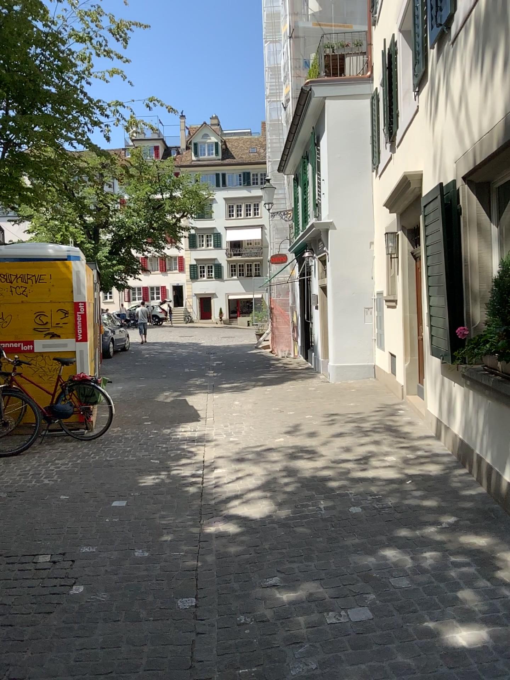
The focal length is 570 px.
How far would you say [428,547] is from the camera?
3336 mm

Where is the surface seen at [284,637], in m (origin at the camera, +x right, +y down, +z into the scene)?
(0.13, 1.37, 2.59)

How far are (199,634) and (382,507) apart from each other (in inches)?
70.4

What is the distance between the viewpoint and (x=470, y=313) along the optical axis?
4.66m

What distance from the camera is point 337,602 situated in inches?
111

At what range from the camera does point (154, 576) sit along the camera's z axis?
3.25 m

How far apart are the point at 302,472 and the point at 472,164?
2.82 meters

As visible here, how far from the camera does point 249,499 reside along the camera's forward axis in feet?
14.5

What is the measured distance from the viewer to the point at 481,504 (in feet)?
12.7

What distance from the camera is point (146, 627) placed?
2.75 meters

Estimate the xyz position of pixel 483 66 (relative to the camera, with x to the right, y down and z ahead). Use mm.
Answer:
(1519, -1814, 3789)

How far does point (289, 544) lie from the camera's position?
355 cm

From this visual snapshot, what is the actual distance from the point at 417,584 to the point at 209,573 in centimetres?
114

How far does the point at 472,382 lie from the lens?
420 cm

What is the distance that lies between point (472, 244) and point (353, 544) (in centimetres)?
258

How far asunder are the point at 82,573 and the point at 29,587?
0.29 metres

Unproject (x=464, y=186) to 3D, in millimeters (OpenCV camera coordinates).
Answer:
(1662, -1211, 4516)
